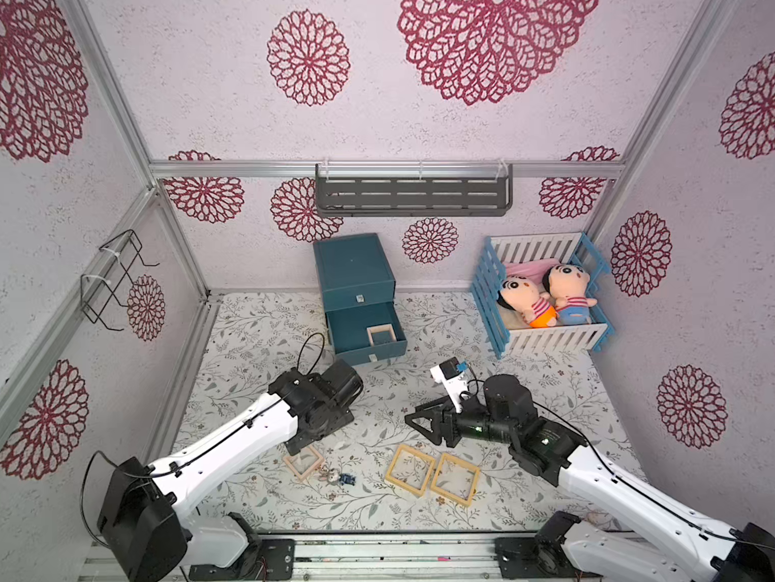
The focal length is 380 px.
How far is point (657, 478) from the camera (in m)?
0.868
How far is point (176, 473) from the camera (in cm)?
43.1
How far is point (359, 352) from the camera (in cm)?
93.6
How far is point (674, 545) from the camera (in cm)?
44.8
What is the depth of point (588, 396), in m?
1.000
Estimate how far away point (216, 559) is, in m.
0.596
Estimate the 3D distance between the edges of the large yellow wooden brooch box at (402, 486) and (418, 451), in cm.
8.9
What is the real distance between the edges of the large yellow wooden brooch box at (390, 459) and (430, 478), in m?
0.097
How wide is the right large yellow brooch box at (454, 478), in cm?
9.5
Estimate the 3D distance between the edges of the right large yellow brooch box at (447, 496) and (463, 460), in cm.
8.7
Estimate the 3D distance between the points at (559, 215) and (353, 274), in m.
0.628
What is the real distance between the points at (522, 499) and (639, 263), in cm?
64.5
